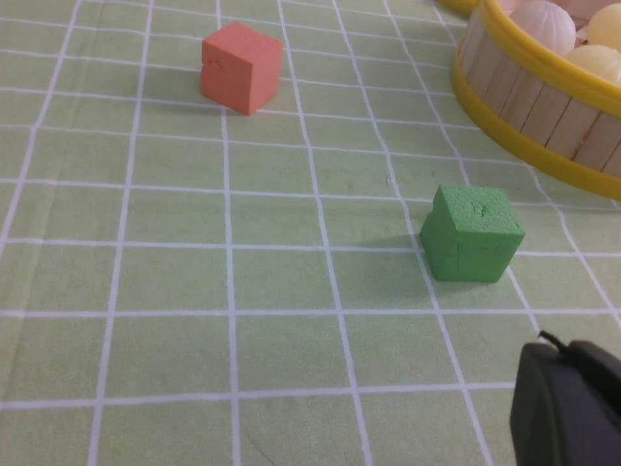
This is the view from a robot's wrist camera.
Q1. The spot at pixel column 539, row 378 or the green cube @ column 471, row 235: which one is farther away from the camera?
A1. It would be the green cube @ column 471, row 235.

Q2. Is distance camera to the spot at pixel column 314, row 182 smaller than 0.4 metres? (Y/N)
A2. Y.

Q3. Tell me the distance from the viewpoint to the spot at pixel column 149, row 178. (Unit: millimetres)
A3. Around 293 millimetres.

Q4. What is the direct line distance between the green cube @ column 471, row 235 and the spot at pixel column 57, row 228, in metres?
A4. ~0.183 metres

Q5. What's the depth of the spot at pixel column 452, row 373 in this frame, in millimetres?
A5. About 242 millimetres.

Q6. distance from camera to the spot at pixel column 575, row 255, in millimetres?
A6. That's 313 millimetres.

